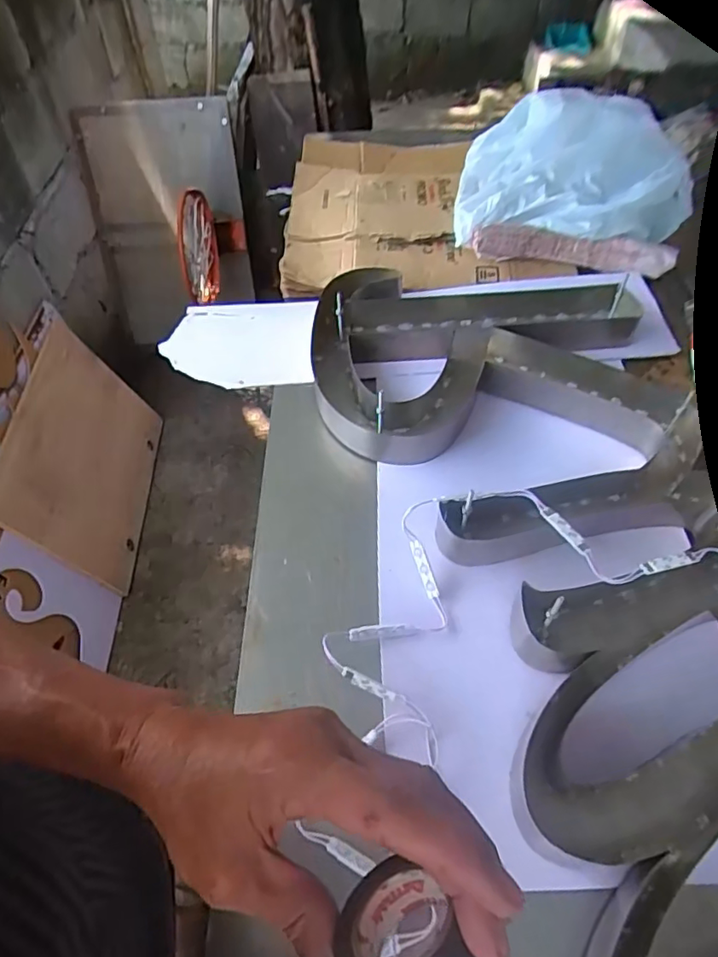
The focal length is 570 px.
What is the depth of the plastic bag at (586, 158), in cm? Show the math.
Edge pixels: (461, 174), (690, 170)
Real size ~ 35.7 cm
Size in pixels = sqrt((690 - 461)**2 + (174 - 170)**2) = 229 px
Distance = focal length * real size / size in pixels = 570 * 35.7 / 229 = 88.9 cm
